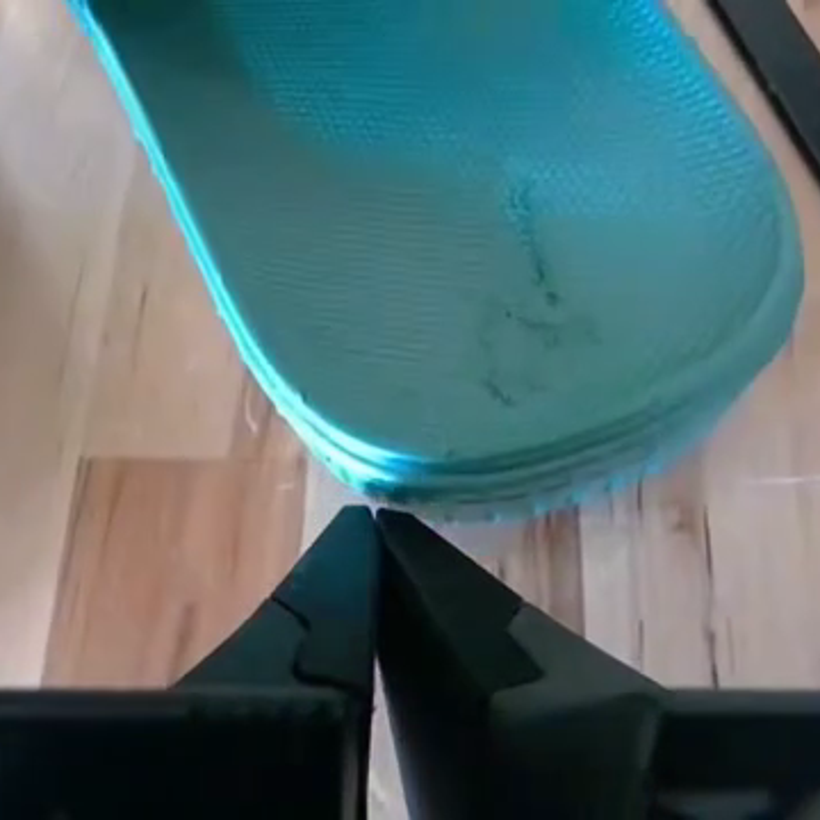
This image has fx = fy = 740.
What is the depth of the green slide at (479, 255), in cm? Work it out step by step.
Actual size: about 9.8 cm
Edges: (192, 255), (800, 255)
Size in the image = 800 - 192 = 608 px
Depth = focal length * actual size / size in the image = 740 * 9.8 / 608 = 11.9 cm
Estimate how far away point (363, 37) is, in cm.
14.9
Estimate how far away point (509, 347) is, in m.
0.116
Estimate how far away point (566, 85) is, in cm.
13.3
